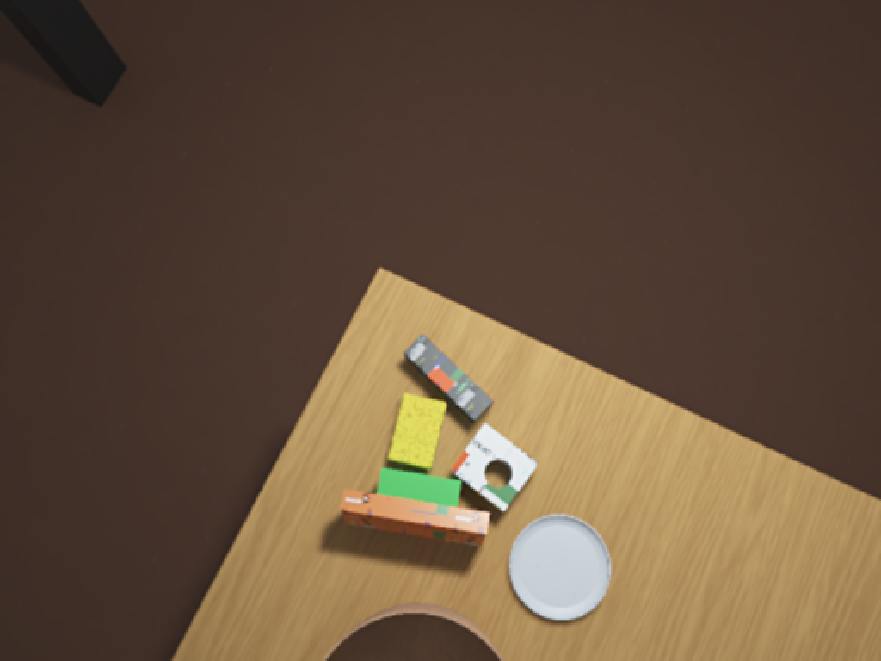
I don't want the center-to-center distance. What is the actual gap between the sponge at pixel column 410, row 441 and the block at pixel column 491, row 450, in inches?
1.0
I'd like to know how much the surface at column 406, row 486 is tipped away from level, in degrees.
0
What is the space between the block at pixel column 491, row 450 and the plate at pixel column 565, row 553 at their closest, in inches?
1.4
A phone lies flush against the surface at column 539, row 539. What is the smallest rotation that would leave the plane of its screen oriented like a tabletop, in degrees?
2
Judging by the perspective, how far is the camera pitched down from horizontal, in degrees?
76
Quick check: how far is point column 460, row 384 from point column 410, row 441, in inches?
3.9
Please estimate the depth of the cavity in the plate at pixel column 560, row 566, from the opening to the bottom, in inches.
0.4
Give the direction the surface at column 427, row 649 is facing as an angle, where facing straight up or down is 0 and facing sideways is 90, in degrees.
0
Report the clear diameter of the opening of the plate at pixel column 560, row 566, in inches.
5.0
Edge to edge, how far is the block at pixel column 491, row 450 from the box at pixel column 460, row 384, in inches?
0.5
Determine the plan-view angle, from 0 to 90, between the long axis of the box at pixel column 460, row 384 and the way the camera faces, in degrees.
44
